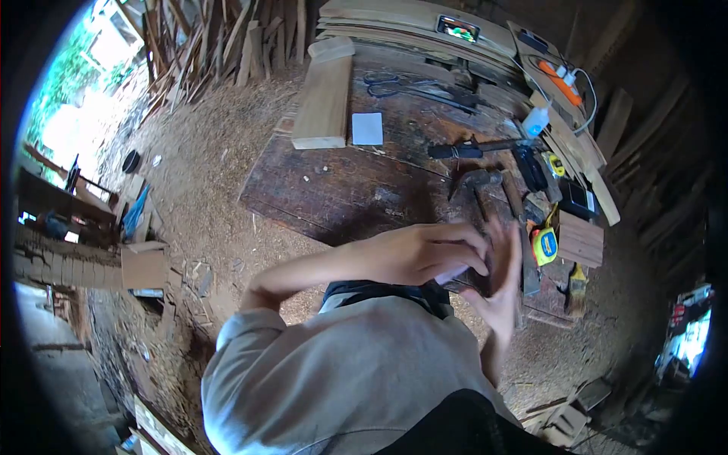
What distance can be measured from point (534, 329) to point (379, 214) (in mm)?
1496

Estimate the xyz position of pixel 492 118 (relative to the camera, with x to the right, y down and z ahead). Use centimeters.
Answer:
(30.2, -27.2, 45.6)

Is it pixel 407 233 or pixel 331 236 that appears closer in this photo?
pixel 407 233

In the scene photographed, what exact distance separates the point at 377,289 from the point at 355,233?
21.0cm

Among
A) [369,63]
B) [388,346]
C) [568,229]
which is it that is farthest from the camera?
[369,63]

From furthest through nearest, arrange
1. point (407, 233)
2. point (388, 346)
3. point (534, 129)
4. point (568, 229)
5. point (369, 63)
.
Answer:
point (369, 63) > point (534, 129) > point (568, 229) > point (388, 346) > point (407, 233)

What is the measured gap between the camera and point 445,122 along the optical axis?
448mm

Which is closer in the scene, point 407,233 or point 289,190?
point 407,233

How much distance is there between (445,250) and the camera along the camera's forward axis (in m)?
0.207

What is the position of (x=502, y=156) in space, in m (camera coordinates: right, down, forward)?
(0.299, -0.165, 0.432)

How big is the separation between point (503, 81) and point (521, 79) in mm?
99

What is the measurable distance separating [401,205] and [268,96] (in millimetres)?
1699

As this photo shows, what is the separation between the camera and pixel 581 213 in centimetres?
36.5

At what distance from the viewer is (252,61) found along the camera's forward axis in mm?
1422

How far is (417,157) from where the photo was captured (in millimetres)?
425

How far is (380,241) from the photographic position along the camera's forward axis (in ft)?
0.853

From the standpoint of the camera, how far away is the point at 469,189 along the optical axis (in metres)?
0.408

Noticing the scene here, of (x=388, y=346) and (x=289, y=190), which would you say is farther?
(x=289, y=190)

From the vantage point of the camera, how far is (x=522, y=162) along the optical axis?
0.420 metres

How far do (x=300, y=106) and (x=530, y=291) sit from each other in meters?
0.585

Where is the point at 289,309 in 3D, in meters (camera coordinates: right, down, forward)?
(-0.445, 0.447, 1.219)

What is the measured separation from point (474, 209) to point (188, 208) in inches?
68.09

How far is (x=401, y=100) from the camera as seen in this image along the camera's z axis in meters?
0.456
